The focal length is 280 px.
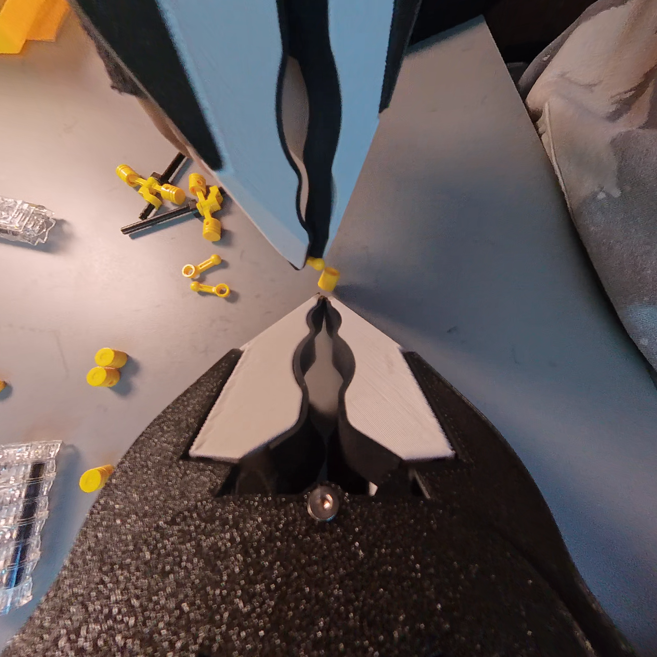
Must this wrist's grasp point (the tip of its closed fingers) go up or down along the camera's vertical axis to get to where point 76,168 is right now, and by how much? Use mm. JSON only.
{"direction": "up", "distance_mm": 94}

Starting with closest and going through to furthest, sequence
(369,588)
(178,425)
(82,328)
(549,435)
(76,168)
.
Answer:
(369,588), (178,425), (549,435), (82,328), (76,168)

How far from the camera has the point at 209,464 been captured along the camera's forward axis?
6.3 cm

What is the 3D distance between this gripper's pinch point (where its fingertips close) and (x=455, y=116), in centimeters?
16.0

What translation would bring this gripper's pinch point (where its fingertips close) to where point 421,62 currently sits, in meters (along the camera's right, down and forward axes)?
(0.068, -0.180, 0.049)

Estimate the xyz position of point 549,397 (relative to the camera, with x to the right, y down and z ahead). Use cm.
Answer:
(11.1, 3.5, 13.8)

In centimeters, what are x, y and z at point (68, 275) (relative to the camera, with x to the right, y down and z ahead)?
(-15.5, -3.2, 16.5)

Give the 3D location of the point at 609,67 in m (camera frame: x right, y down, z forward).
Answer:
(0.168, -0.156, 0.165)

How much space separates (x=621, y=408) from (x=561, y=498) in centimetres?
5.4

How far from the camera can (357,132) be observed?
9.4 cm

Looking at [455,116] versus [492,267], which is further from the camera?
[455,116]

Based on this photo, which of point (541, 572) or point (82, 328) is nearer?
point (541, 572)

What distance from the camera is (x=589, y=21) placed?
18.5 centimetres

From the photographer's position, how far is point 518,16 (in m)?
0.254

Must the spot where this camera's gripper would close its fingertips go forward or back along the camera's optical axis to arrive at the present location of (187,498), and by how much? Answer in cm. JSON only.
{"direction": "back", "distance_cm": 9.7}

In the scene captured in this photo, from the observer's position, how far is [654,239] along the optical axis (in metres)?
0.116

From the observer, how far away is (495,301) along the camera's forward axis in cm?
15.3

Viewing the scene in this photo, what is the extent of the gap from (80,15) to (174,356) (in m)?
0.130

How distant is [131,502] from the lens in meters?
0.055

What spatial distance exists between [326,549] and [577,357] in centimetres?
16.3

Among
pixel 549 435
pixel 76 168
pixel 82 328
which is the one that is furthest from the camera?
pixel 76 168

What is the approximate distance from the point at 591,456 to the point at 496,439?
0.357 feet

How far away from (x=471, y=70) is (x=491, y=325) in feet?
0.625

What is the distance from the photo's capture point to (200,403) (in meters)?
0.077

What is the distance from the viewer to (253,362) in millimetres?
92

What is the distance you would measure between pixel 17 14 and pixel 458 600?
15.74 inches

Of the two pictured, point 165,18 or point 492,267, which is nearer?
point 165,18
